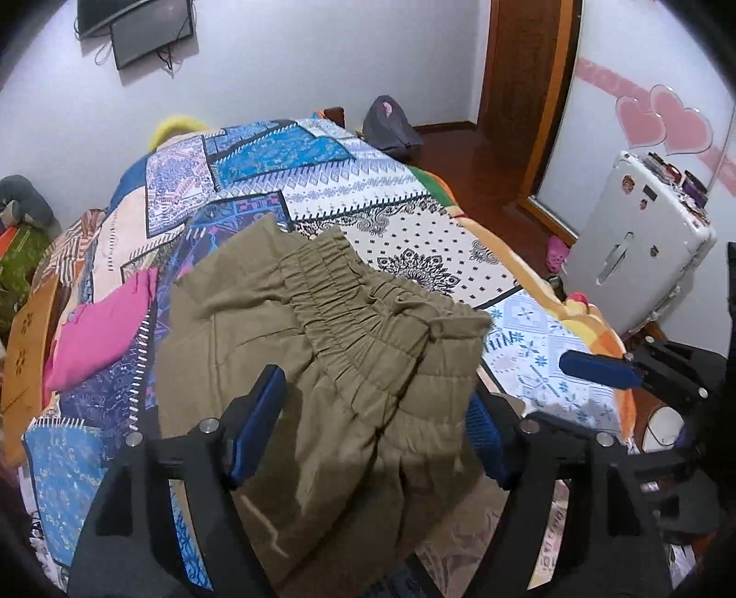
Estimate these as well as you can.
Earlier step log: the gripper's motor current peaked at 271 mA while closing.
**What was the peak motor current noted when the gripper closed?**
271 mA

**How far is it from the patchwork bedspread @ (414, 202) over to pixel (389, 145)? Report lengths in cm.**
119.2

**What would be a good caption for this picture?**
A gripper reaches over clothing spread on a colourful bed.

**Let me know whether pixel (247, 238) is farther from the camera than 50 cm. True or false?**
false

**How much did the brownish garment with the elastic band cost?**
The photo can't tell us its price.

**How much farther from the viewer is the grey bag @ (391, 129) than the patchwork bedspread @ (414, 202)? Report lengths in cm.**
95.8

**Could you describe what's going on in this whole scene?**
A black gripper with blue pads is positioned over an olive-brown garment with a gathered elastic band, on a bed with a patchwork-patterned cover. A piece of pink fabric lies to the left. Behind the bed are pale walls, a dark bag on the floor, a wooden door frame and a white cabinet-like unit with small items on top.

